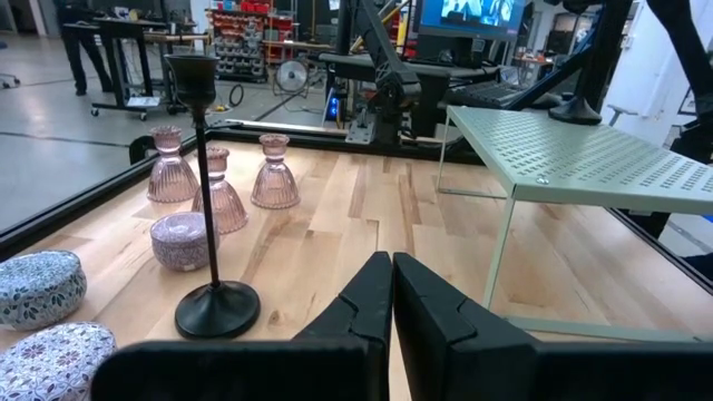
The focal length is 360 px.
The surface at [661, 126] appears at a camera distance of 94.9 in.
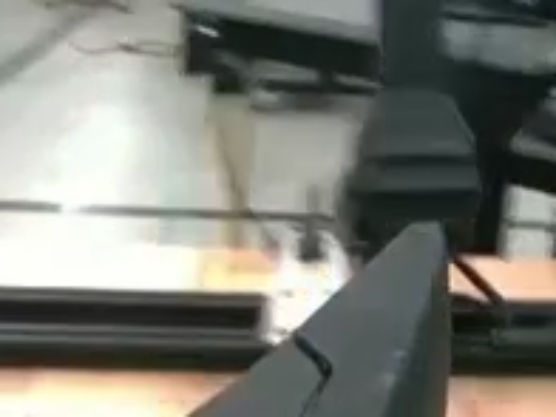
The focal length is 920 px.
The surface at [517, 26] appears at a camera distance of 38.5 in.
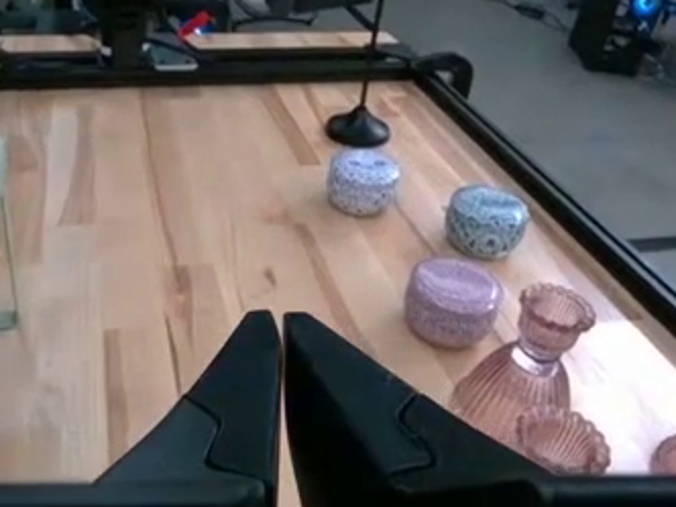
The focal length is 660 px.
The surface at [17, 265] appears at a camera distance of 18.6 in.
